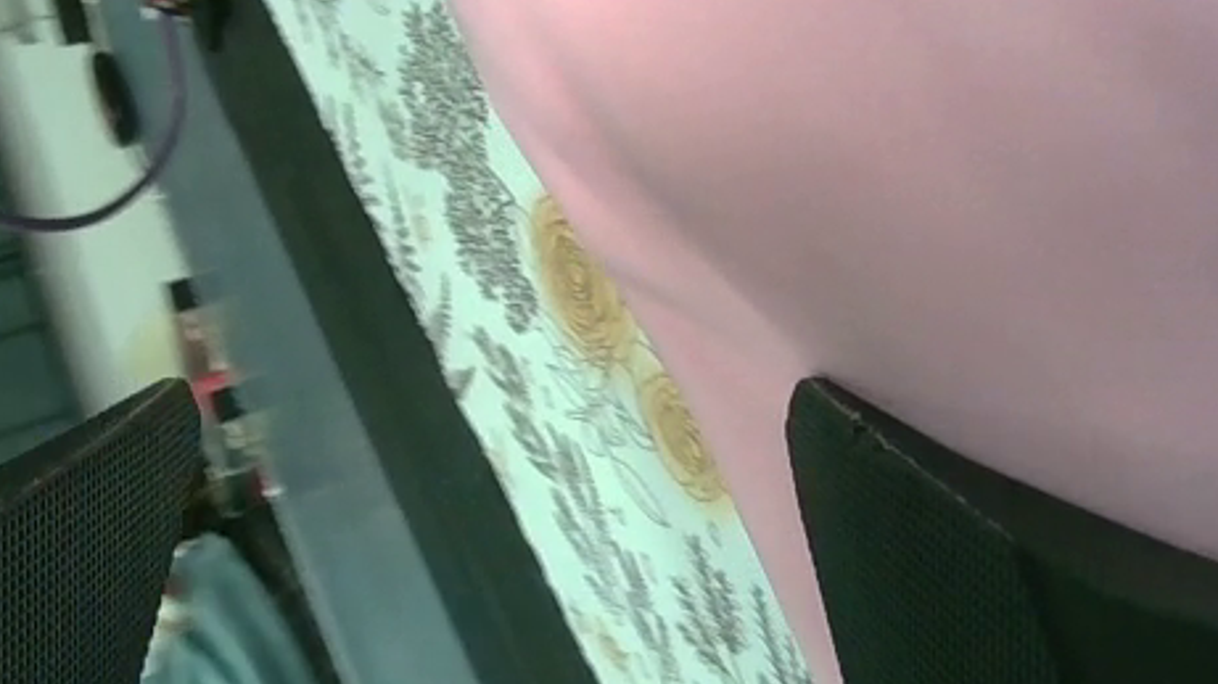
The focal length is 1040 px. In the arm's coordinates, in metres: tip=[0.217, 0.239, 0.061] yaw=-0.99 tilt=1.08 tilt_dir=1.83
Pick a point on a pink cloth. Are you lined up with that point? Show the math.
Pink cloth: pixel (984, 191)
Going straight down, the gripper lands at: (689, 328)
Offset right in the picture ≈ 0.043 m
Offset up in the picture ≈ 0.046 m
Picture right, in the arm's axes = (cos(yaw), sin(yaw)) = (cos(-0.99), sin(-0.99)) = (0.549, -0.836)
Picture up, in the arm's axes = (-sin(yaw), cos(yaw)) = (0.836, 0.549)
Move = offset right × picture right + offset up × picture up = 0.043 × (0.549, -0.836) + 0.046 × (0.836, 0.549) = (0.062, -0.011) m
Goal = tip + move = (0.217, 0.239) + (0.062, -0.011) = (0.279, 0.228) m
Distance to move = √(0.062² + (-0.011)²) = 0.063 m
Lined up (within 0.02 m)? 0.063 ≥ 0.02, so no
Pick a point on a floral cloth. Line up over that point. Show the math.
Floral cloth: pixel (579, 415)
Going straight down, the gripper lands at: (689, 328)
Offset right in the picture ≈ -0.052 m
Offset up in the picture ≈ -0.066 m
Picture right, in the arm's axes = (cos(yaw), sin(yaw)) = (cos(-0.99), sin(-0.99)) = (0.549, -0.836)
Picture up, in the arm's axes = (-sin(yaw), cos(yaw)) = (0.836, 0.549)
Move = offset right × picture right + offset up × picture up = -0.052 × (0.549, -0.836) + (-0.066) × (0.836, 0.549) = (-0.084, 0.007) m
Goal = tip + move = (0.217, 0.239) + (-0.084, 0.007) = (0.133, 0.246) m
Distance to move = √((-0.084)² + 0.007²) = 0.084 m
Lined up before moving (within 0.02 m)? 0.084 ≥ 0.02, so no
